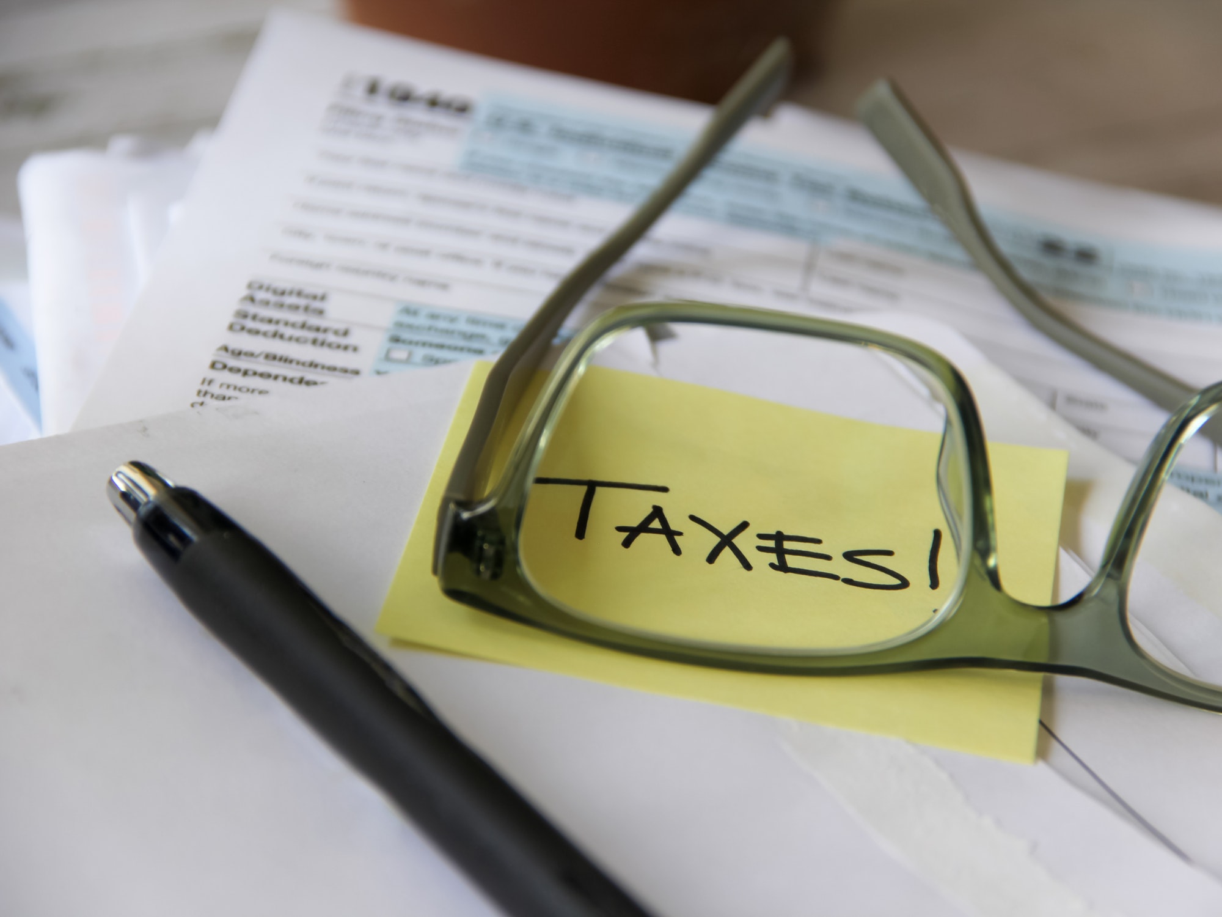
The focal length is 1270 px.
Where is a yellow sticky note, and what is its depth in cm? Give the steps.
Pixel: (754, 565)
Endpoints: (421, 506), (1047, 599)
Span in pixels = sqrt((1047 - 421)^2 + (599 - 506)^2) = 633 px
Actual span: about 7.4 cm
Depth = focal length * actual span / span in pixels = 1270 * 7.4 / 633 = 14.8 cm
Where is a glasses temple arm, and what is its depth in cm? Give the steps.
Pixel: (603, 258)
Endpoints: (446, 493), (787, 41)
Span in pixels = sqrt((787 - 446)^2 + (493 - 41)^2) = 566 px
Actual span: about 8.0 cm
Depth = focal length * actual span / span in pixels = 1270 * 8.0 / 566 = 18.0 cm
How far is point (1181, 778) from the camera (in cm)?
14.0
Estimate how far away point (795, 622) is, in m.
0.145
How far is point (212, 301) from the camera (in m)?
0.173
